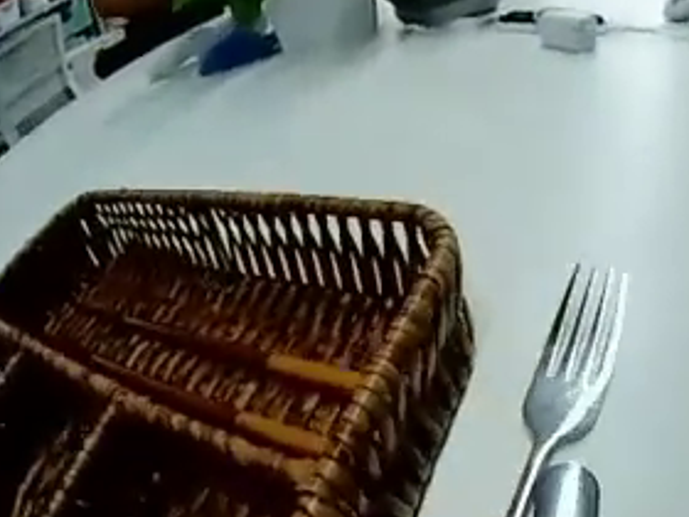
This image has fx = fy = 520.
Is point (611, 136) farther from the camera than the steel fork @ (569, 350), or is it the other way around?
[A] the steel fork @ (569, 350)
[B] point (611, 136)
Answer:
B
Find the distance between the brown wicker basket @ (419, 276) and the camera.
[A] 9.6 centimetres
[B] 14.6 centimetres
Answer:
B
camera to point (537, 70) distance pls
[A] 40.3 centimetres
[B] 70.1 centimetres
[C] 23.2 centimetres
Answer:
A
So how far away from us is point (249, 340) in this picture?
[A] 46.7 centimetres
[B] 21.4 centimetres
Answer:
B
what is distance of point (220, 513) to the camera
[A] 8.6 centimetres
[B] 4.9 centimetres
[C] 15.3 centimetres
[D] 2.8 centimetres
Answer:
C
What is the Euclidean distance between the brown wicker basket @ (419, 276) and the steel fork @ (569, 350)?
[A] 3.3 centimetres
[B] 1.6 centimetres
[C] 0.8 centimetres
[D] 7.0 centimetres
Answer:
D
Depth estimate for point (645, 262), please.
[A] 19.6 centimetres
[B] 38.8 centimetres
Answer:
A
